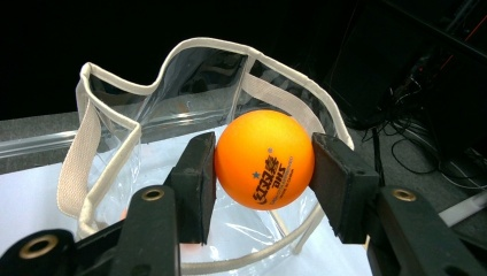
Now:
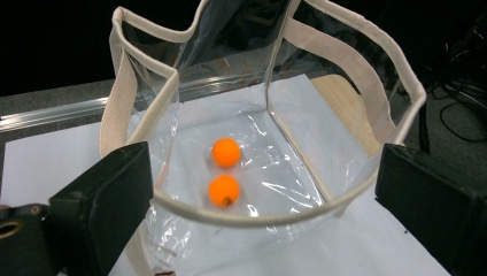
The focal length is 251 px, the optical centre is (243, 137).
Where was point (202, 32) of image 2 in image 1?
[167, 83]
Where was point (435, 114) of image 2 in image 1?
[388, 149]
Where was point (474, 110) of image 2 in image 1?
[419, 146]
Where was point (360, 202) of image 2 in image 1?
[316, 239]
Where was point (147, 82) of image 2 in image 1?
[111, 130]
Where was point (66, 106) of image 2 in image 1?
[19, 140]
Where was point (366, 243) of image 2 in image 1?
out of view
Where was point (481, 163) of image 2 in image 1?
[428, 194]
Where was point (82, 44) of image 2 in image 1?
[44, 78]
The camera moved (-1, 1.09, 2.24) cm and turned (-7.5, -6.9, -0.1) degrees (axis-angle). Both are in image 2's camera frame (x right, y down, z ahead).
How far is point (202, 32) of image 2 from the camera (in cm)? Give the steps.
Same point in image 1: (167, 83)
Lens distortion: small
Corrected for the turn = (167, 83) rotated by (7.5, 6.9, 0.1) degrees = (197, 49)
Parallax in y = 49 − 32 = 17 px
Pixels from centre = 49 − 137 = -88 px
Depth = (focal length × move down − pixels from centre × move ahead) / parallax = (251 × 1.09 − (-88) × 2.24) / 17 = (273.59 − (-197.12)) / 17 = 470.71 / 17 = 27.7 cm
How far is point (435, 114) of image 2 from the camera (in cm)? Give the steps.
Same point in image 1: (388, 149)
Lens distortion: small
Corrected for the turn = (388, 149) rotated by (7.5, 6.9, 0.1) degrees = (432, 116)
Parallax in x = 432 − 435 = -3 px, too small to triangulate
Depth by eye ≈ 135.5 cm
